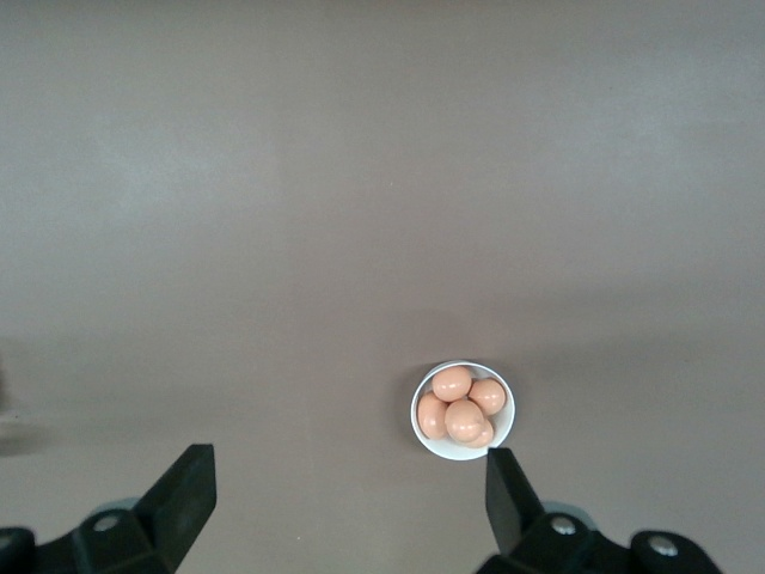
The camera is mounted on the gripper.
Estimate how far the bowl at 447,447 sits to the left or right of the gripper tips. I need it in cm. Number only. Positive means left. -8.7
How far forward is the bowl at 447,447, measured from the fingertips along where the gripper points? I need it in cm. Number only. 35.7
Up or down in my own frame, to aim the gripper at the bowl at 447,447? down
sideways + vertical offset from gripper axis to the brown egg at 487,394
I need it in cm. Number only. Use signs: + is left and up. (-12.9, -10.1)
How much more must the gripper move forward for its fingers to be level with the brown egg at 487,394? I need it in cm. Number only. 35.0
